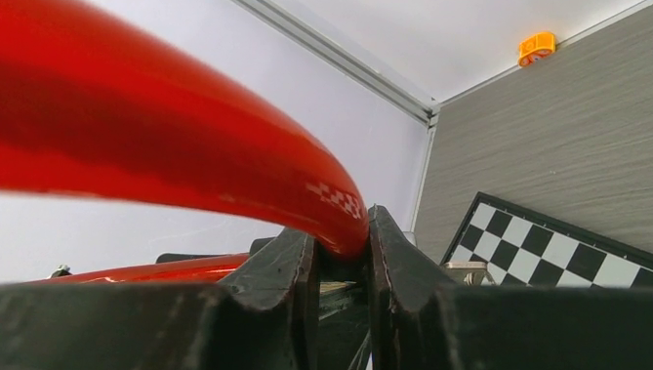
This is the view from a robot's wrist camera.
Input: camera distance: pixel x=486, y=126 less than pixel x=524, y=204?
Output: no
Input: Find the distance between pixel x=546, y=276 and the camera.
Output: Maybe 477 mm.
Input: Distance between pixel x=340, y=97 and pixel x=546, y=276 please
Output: I get 524 mm.
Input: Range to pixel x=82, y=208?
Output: Close to 605 mm.
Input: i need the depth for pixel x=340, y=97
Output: Roughly 853 mm from the viewpoint.
